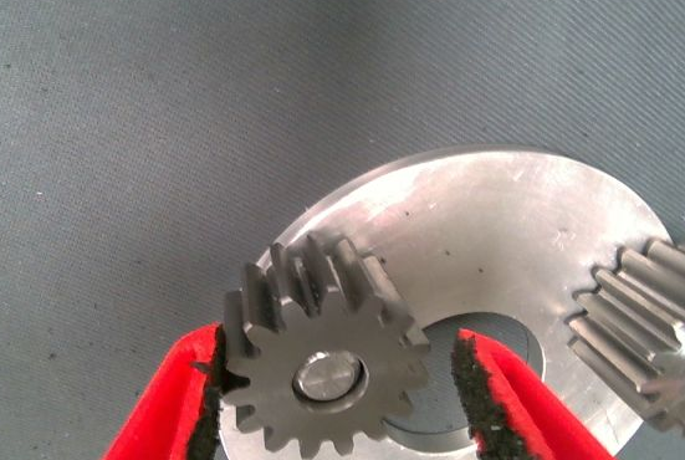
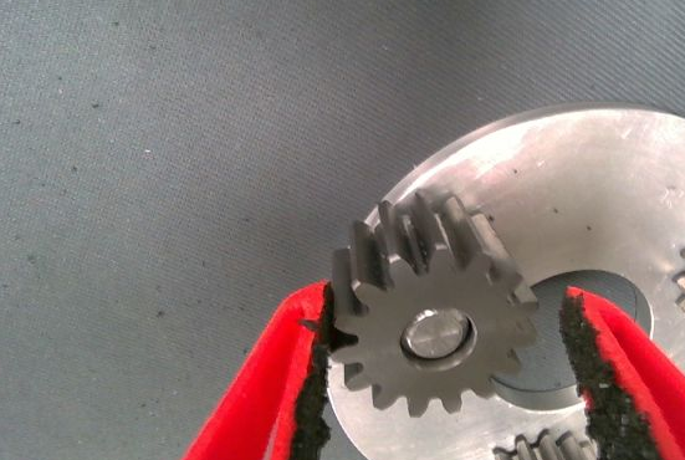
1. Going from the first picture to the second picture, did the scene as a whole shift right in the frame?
yes
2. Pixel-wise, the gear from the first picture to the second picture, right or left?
right
